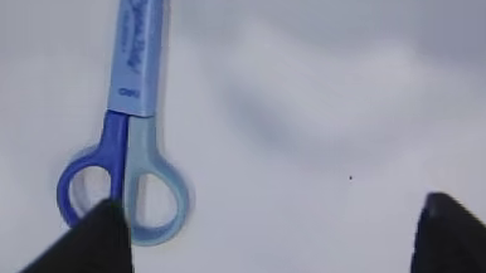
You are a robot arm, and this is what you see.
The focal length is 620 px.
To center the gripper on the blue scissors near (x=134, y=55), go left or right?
Left
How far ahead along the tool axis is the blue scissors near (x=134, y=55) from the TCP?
0.115 m
